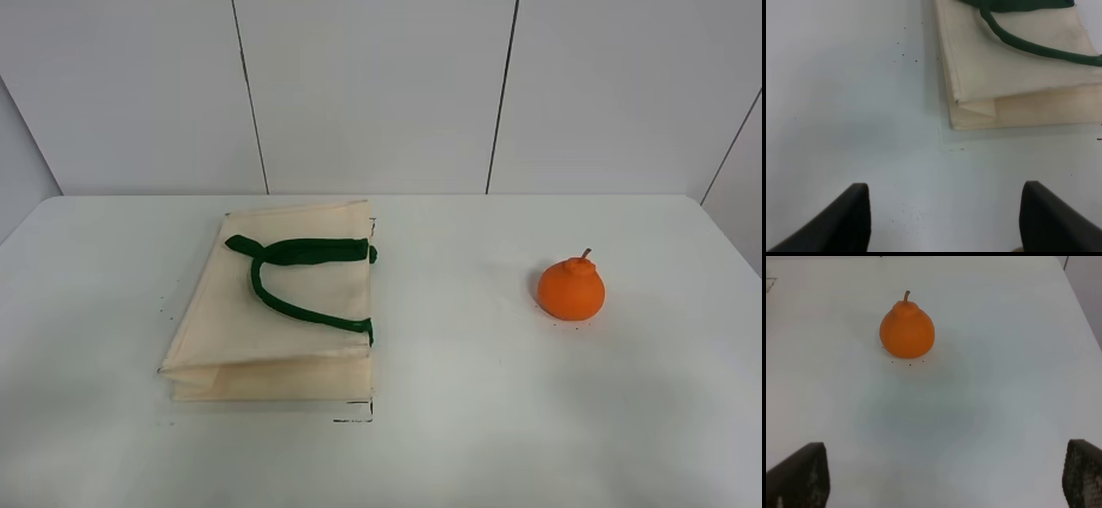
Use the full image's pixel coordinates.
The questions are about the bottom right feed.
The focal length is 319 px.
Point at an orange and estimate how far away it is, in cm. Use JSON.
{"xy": [907, 327], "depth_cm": 44.4}
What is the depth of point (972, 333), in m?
0.529
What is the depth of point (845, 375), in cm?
46.2
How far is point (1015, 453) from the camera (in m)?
0.388
